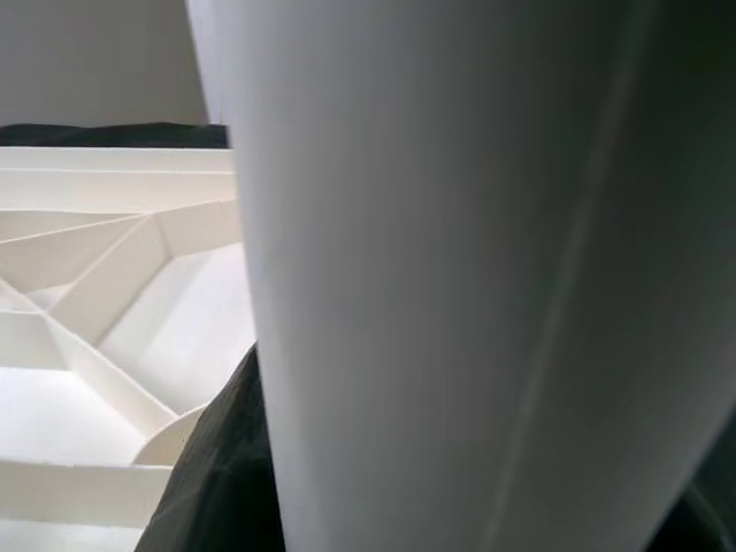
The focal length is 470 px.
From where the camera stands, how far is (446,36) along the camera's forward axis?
0.04 m

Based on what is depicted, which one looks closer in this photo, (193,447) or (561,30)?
(561,30)

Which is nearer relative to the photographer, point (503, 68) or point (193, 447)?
point (503, 68)

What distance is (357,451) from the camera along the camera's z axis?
64 mm

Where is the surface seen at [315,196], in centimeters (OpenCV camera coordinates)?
(-0.6, -0.9, 5.7)

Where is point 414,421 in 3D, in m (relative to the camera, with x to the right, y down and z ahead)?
(0.006, 0.020, 0.061)

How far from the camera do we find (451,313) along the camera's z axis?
5.4cm

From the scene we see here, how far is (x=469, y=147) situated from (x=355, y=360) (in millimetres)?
30

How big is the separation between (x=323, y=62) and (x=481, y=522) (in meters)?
0.06

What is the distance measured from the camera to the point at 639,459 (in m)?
0.06

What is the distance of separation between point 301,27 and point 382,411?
0.155 feet

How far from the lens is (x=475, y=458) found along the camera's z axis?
61mm

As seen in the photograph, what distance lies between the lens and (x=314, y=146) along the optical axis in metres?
0.06

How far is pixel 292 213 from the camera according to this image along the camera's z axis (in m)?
0.06

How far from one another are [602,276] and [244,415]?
0.05m

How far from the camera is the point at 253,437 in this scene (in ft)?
0.22

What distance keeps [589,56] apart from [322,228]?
0.110 ft

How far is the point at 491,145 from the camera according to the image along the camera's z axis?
4.7cm

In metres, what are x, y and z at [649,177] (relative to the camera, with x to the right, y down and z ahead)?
(0.029, -0.009, 0.047)
